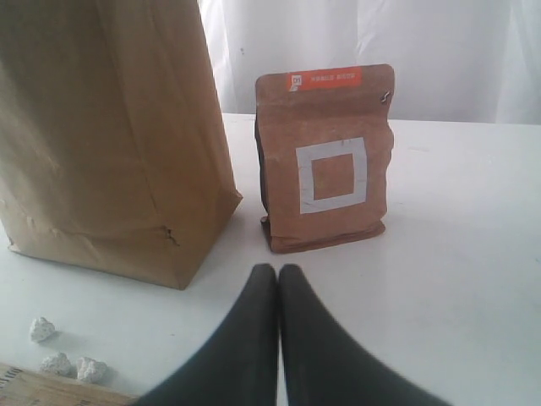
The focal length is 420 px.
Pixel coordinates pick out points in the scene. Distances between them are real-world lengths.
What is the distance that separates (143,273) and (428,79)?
25.45 inches

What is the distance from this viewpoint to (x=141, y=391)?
30.1 cm

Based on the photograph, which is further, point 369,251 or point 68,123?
point 369,251

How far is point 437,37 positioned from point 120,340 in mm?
709

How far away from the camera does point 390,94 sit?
0.390 m

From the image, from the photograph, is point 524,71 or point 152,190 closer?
point 152,190

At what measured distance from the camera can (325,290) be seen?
38.2cm

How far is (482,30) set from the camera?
2.416 feet

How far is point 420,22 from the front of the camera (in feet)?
2.453

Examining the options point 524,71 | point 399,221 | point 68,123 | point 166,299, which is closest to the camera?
point 68,123

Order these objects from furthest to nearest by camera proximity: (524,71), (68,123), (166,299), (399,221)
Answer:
(524,71) → (399,221) → (166,299) → (68,123)

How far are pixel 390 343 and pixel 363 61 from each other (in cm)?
59.9

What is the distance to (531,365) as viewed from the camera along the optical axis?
12.05 inches

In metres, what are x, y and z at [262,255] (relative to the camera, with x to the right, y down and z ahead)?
(-0.008, 0.072, 0.429)

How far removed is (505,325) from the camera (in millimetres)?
340

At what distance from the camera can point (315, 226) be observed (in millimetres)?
421

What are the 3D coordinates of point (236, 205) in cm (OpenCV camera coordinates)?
(-4.0, 2.4, 49.6)

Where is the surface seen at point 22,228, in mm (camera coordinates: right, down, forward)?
(-238, 41, 404)

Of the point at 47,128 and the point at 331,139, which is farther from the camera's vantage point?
the point at 331,139

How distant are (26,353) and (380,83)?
1.223 feet

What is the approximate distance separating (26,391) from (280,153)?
26.0 centimetres

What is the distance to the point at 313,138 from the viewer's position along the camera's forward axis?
0.384 metres

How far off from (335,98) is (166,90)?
148mm
